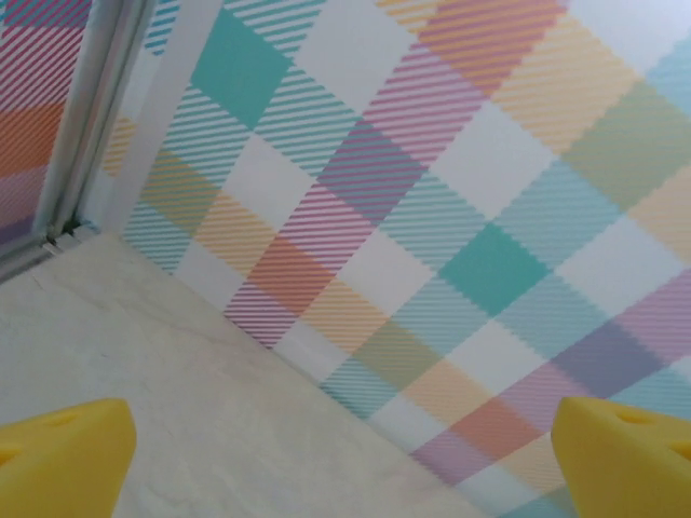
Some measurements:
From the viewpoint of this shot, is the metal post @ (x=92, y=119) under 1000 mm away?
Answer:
Yes.
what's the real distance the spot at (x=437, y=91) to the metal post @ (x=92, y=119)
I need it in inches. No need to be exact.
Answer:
16 in.
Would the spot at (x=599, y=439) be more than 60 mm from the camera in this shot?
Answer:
Yes.
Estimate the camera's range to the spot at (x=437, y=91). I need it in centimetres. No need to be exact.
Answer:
40 cm.
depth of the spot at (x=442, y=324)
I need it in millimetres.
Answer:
525 mm.
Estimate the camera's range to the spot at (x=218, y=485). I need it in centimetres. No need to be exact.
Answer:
43 cm.
